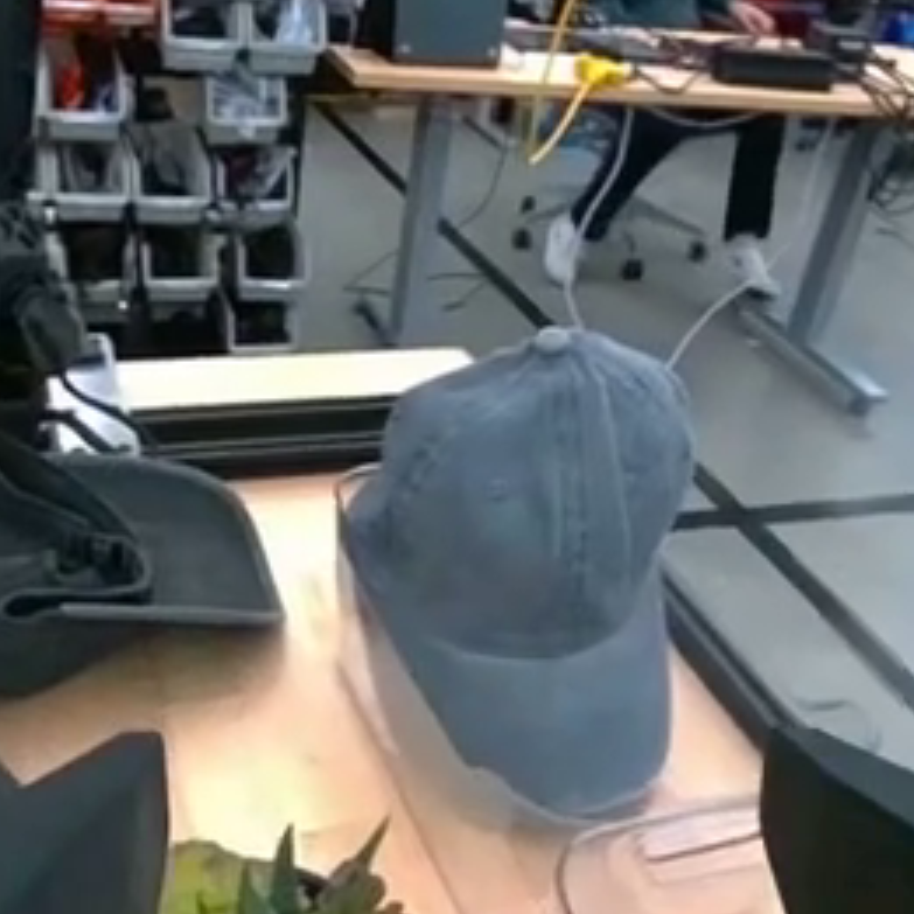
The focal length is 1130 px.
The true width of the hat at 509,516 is 0.143 metres.
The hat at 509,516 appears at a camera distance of 0.470 metres.
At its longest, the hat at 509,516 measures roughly 0.203 metres.
